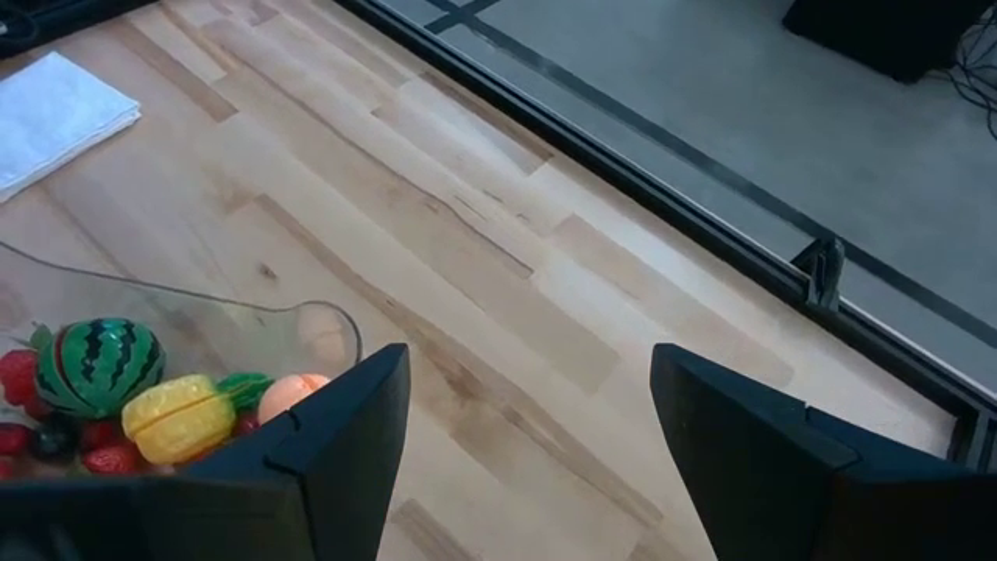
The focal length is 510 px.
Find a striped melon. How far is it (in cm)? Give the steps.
Location: (102, 359)
Opposite edges: (68, 326), (125, 403)
Apparent size = √((125 - 68)² + (403 - 326)²) = 96 px
Physical size ≈ 5.5 cm
Distance from the camera = focal length × physical size / apparent size = 510 × 5.5 / 96 = 29.2 cm
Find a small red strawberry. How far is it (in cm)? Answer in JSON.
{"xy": [112, 460], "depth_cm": 28.6}
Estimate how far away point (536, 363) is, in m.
0.38
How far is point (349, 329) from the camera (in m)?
0.38
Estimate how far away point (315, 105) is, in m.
0.50
